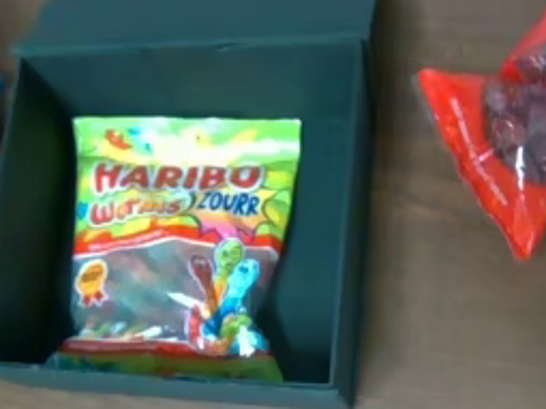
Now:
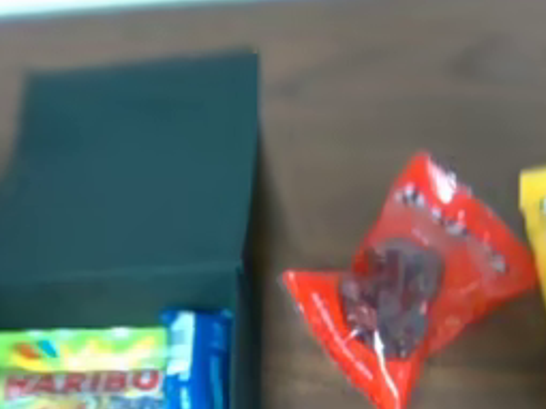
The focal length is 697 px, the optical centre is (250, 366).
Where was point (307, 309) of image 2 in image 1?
[441, 117]
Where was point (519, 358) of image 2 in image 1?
out of view
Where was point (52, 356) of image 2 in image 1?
[145, 147]
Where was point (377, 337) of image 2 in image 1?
[520, 156]
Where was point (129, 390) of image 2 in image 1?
[227, 187]
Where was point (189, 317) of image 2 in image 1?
[306, 115]
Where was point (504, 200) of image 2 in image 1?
out of view
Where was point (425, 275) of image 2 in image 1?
out of view
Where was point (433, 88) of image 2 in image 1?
out of view
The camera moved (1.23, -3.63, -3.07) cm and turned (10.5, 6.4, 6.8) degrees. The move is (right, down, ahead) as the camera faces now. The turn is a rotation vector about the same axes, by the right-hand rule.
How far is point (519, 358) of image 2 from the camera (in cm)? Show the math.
In image 1: out of view, so can't triangulate
Depth ≈ 44.0 cm
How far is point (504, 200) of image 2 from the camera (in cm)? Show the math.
In image 1: out of view, so can't triangulate
Depth ≈ 48.0 cm
